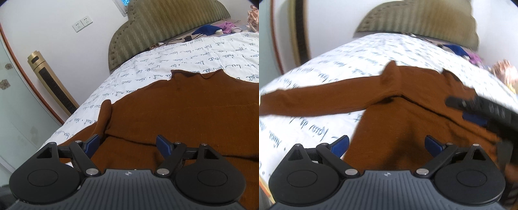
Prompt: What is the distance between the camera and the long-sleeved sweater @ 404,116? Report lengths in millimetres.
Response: 244 mm.

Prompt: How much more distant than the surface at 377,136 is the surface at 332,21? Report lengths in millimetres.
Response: 506 mm.

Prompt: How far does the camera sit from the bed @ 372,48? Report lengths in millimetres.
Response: 438 mm.

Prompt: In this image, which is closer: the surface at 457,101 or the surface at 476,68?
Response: The surface at 457,101.

